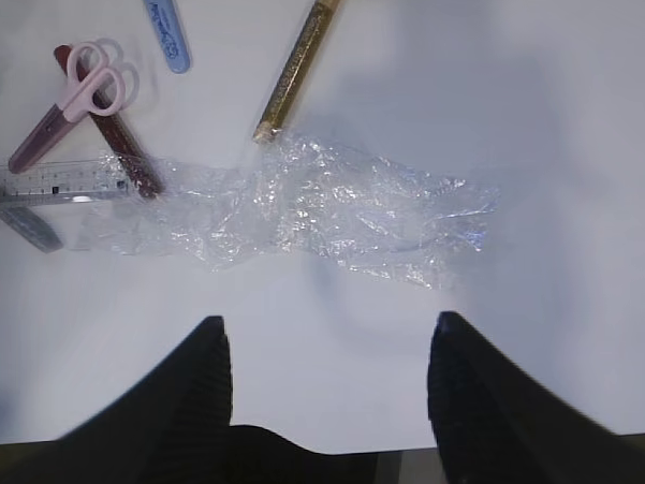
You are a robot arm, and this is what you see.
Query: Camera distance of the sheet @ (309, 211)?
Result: It's roughly 0.356 meters from the lens.
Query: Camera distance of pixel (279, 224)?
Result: It's roughly 0.361 meters from the lens.
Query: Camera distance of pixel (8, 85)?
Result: It's roughly 0.406 meters from the lens.
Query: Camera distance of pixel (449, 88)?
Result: It's roughly 0.330 meters from the lens.
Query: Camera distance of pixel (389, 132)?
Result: It's roughly 0.340 meters from the lens.
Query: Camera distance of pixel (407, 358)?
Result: It's roughly 0.347 meters from the lens.
